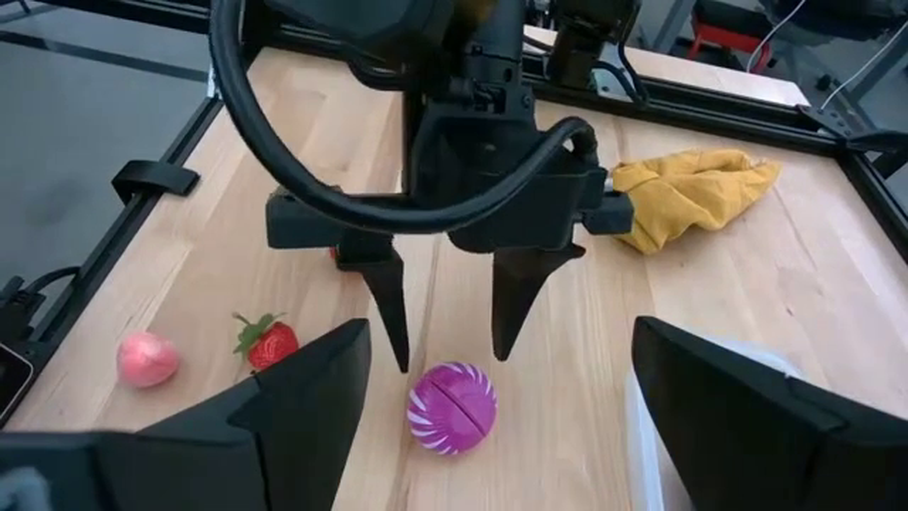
**Would packing the small red strawberry @ x=270, y=342 away shrink the tally of items left of the gripper in the camera's view?**
yes

**Is this statement false or true: the small red strawberry @ x=270, y=342 is not to the right of the purple fruit @ x=451, y=409?**
true

